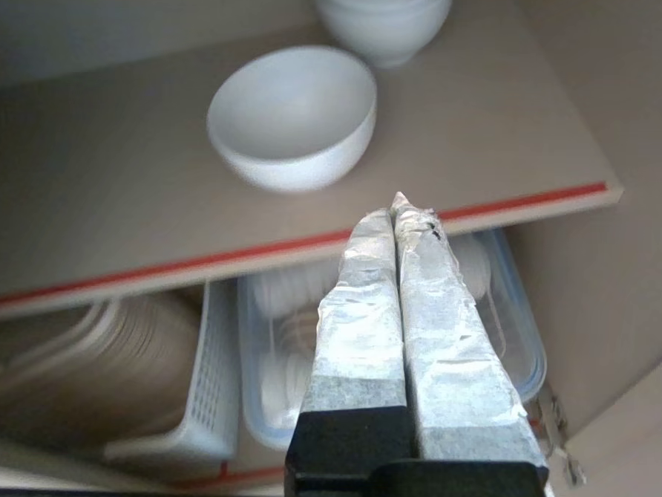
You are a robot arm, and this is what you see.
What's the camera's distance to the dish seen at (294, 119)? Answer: 14.6 inches
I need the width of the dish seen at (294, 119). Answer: 4.7 inches
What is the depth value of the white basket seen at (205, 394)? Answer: 22.2 inches
